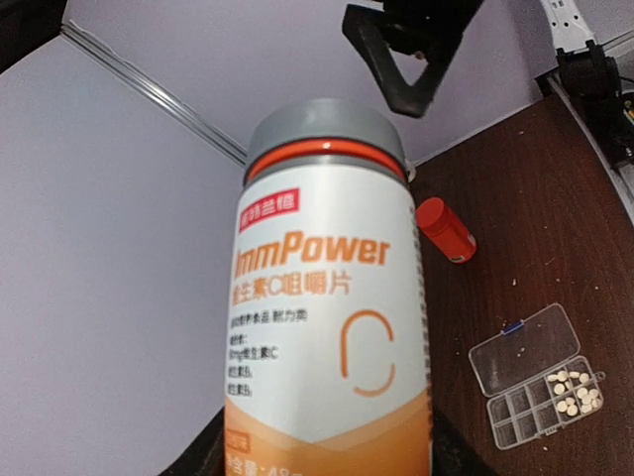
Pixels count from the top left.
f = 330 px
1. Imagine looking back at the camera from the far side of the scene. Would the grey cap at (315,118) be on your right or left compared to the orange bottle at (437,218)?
Right
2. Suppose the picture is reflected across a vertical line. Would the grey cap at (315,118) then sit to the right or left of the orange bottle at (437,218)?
Right
